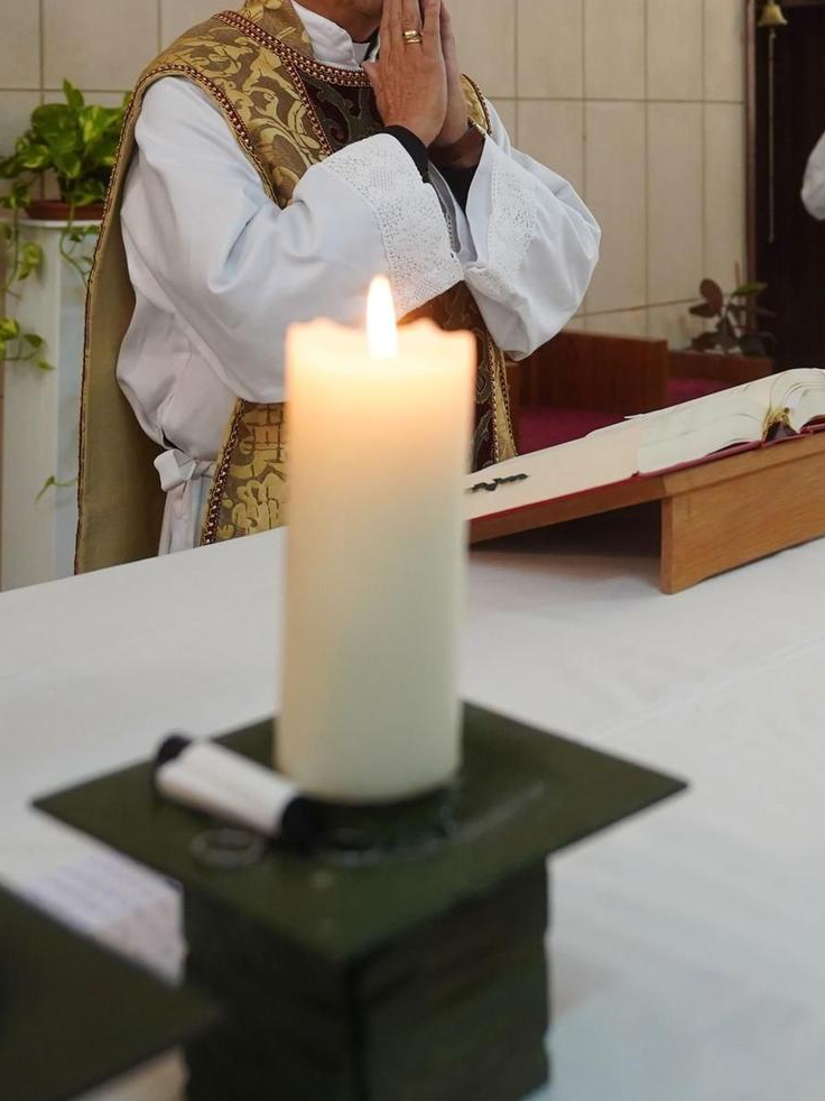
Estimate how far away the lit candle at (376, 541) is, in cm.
63.0
